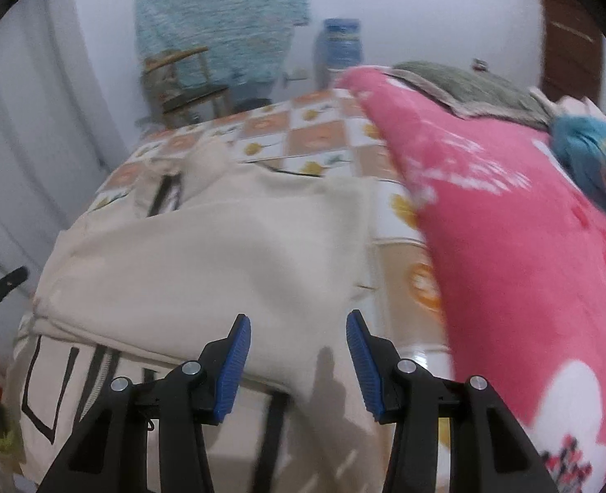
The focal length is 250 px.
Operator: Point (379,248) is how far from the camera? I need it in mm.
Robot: 211 mm
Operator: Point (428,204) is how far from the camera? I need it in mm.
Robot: 233 mm
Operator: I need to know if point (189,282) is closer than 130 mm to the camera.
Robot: no
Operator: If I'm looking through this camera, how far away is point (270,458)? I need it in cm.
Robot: 11.9 cm
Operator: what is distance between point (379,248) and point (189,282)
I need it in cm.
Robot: 16.3 cm
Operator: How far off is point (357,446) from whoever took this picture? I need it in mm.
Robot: 114 mm
